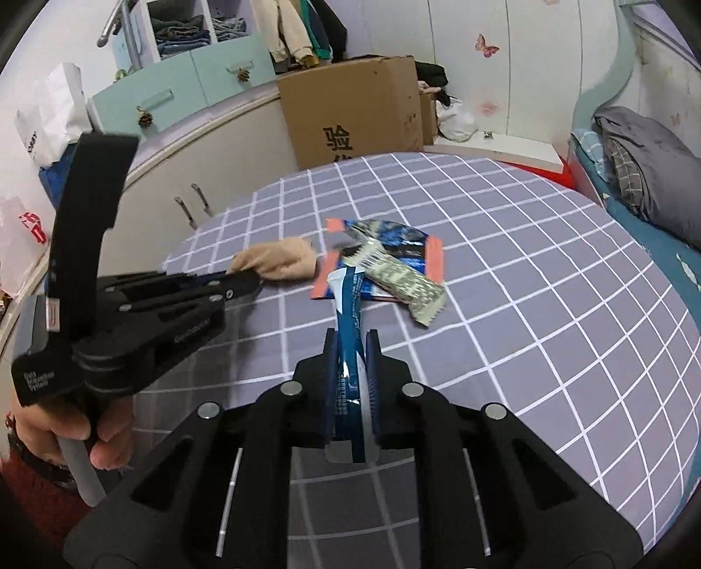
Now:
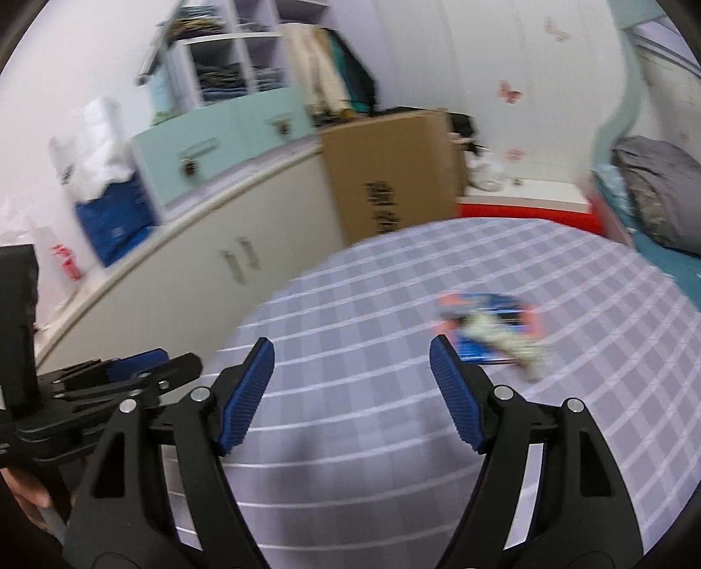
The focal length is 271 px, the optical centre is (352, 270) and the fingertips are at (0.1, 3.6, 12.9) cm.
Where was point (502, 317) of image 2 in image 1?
[394, 249]
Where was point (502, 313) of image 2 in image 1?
[395, 244]
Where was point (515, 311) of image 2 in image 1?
[411, 243]
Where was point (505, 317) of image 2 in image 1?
[398, 249]
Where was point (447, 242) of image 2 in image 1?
[371, 174]
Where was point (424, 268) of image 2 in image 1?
[335, 199]
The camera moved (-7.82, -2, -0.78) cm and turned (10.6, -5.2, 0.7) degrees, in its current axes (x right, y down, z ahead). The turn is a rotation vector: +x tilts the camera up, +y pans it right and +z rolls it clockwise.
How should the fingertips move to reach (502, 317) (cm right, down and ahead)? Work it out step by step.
Same point in image 1: (394, 249)
Lens distortion: too large to triangulate
Depth ≈ 20.3 cm
Right of the camera ≈ 12.9 cm
Down from the camera ≈ 4.1 cm
Offset = (right, down, depth) − fingertips = (12.9, 4.1, 20.3) − (0.1, 3.6, 12.9) = (12.8, 0.5, 7.4) cm
Would closing now pinch that exact spot? no
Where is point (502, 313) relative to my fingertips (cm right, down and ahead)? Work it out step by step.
Same point in image 1: (395, 244)
Lens distortion: too large to triangulate
Depth ≈ 20.8 cm
Right of the camera ≈ 13.1 cm
Down from the camera ≈ 3.8 cm
Offset = (right, down, depth) − fingertips = (13.1, 3.8, 20.8) − (0.1, 3.6, 12.9) = (13.0, 0.2, 7.9) cm
Would closing now pinch that exact spot? no
